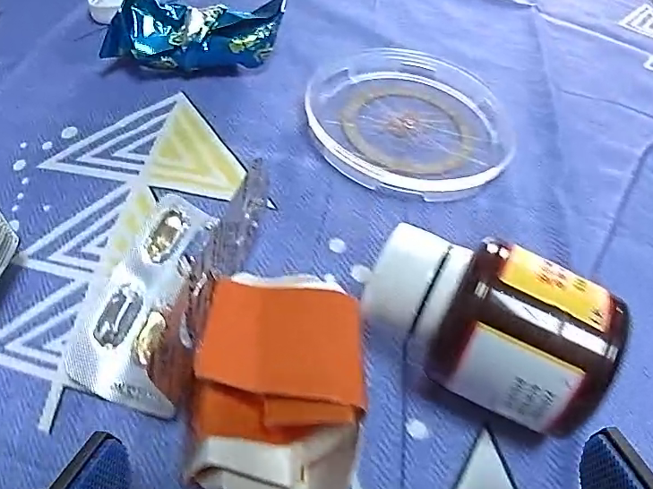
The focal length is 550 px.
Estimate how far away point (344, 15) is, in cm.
27.6
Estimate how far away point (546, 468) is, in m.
0.152
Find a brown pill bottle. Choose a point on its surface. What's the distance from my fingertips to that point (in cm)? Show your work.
Where the fingertips would meet: at (358, 441), depth ~ 12.9 cm
Brown pill bottle: at (517, 333), depth ~ 13.0 cm
Forward = object depth - fingertip depth = 13.0 - 12.9 = 0.1 cm
Right of the fingertips ~ 3.9 cm
Down from the fingertips ~ -2.6 cm
Total distance = sqrt(forward**2 + right**2 + down**2) = sqrt(0.1**2 + 3.9**2 + (-2.6)**2) = 4.7 cm
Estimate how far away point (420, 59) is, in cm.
25.9
